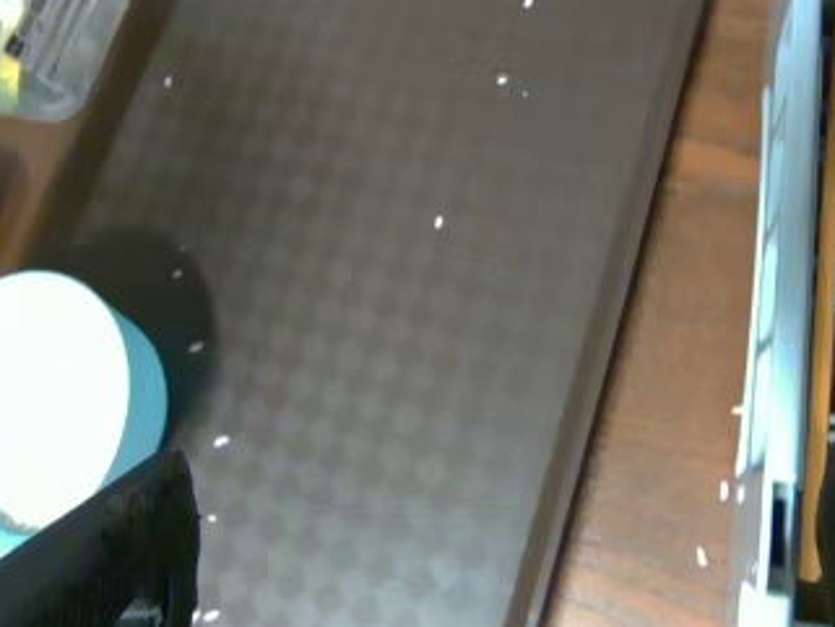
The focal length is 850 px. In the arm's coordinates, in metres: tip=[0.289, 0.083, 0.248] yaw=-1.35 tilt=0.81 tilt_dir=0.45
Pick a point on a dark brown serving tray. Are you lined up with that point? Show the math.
Dark brown serving tray: pixel (417, 22)
Spot straight below the gripper: (667, 521)
Offset right in the picture ≈ -0.111 m
Offset up in the picture ≈ 0.237 m
Picture right, in the arm's axes = (cos(yaw), sin(yaw)) = (cos(-1.35), sin(-1.35)) = (0.219, -0.976)
Picture up, in the arm's axes = (-sin(yaw), cos(yaw)) = (0.976, 0.219)
Move = offset right × picture right + offset up × picture up = -0.111 × (0.219, -0.976) + 0.237 × (0.976, 0.219) = (0.207, 0.160) m
Goal = tip + move = (0.289, 0.083) + (0.207, 0.160) = (0.496, 0.243) m
Distance to move = √(0.207² + 0.160²) = 0.262 m
Lined up (within 0.02 m)? 0.262 ≥ 0.02, so no
